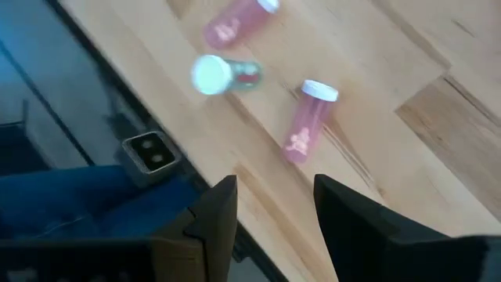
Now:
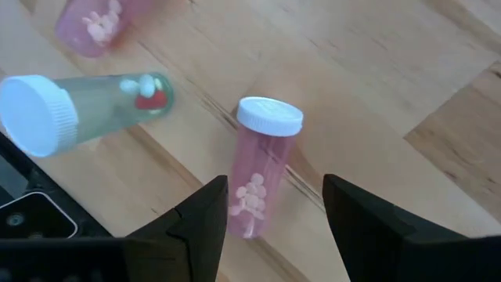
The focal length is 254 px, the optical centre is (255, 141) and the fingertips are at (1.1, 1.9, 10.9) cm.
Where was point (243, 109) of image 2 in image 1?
[305, 84]
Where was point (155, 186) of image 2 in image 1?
[236, 135]
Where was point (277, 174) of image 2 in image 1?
[317, 128]
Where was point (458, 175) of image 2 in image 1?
[423, 135]
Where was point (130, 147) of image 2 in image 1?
[224, 108]
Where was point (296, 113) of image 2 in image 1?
[334, 90]
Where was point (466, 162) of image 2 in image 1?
[427, 128]
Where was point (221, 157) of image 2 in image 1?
[284, 117]
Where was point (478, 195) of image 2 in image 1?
[434, 148]
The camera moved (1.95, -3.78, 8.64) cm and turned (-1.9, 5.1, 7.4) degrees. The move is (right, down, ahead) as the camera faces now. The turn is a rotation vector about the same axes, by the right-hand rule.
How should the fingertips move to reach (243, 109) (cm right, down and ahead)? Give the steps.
Match in image 1: (305, 84)
Lens distortion: small
With the camera's turn undone = (305, 84) rotated by (1.9, -5.1, -7.4) degrees = (274, 71)
Shift in y = 71 - 109 = -38 px
Pixels from centre = 71 - 141 = -70 px
Depth = (focal length * move down - pixels from centre * move ahead) / shift = (254 * (-3.78) - (-70) * 8.64) / (-38) = (-960.12 - (-604.8)) / (-38) = -355.32 / (-38) = 9.4 cm
Right of the camera = (x - centre x) * depth / focal length = (243 - 255) * 9.4 / 254 = -0.4 cm
Down from the camera = (y - centre y) * depth / focal length = (109 - 141) * 9.4 / 254 = -1.2 cm
Offset = (right, down, depth) - fingertips = (-0.4, -1.2, 9.4) - (1.1, 1.9, 10.9) = (-1.5, -3.1, -1.5) cm
Would the fingertips close on that exact spot? no
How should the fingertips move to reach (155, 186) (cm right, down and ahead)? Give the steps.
Match in image 1: (236, 135)
Lens distortion: small
With the camera's turn undone = (236, 135) rotated by (1.9, -5.1, -7.4) degrees = (212, 130)
Shift in x = 212 - 155 = 57 px
Pixels from centre = 212 - 255 = -43 px
Depth = (focal length * move right - pixels from centre * move ahead) / shift = (254 * 1.95 - (-43) * 8.64) / 57 = (495.3 - (-371.52)) / 57 = 866.82 / 57 = 15.2 cm
Right of the camera = (x - centre x) * depth / focal length = (155 - 255) * 15.2 / 254 = -6.0 cm
Down from the camera = (y - centre y) * depth / focal length = (186 - 141) * 15.2 / 254 = 2.7 cm
Offset = (right, down, depth) - fingertips = (-6.0, 2.7, 15.2) - (1.1, 1.9, 10.9) = (-7.1, 0.8, 4.3) cm
Would the fingertips close on that exact spot? no
